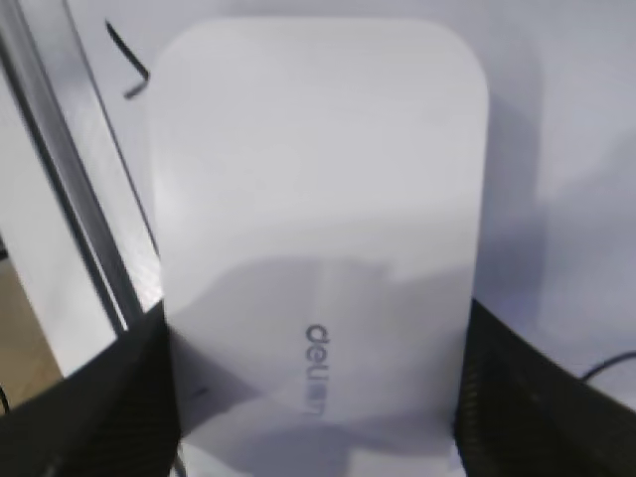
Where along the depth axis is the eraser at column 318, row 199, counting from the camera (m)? ~0.089m
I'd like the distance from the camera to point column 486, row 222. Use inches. ~5.0in
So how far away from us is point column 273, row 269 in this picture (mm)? ~93mm
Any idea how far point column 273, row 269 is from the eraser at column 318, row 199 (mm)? ~16mm
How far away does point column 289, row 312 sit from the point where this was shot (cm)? ~9.5cm
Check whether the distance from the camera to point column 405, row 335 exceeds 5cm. yes
